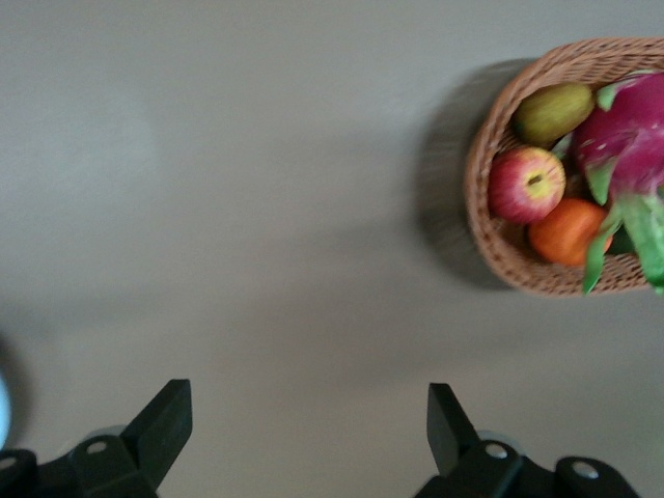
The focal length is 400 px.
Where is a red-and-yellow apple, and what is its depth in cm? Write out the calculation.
Location: (526, 175)
Opposite edges: (523, 223), (529, 147)
Size in the image = sqrt((529 - 523)^2 + (223 - 147)^2) = 76 px
Actual size: about 6.9 cm
Depth = focal length * actual size / size in the image = 400 * 6.9 / 76 = 36.3 cm
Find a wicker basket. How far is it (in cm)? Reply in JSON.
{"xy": [598, 61], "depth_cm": 36.5}
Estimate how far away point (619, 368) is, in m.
0.53
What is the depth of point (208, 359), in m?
0.41
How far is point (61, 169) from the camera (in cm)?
34.3
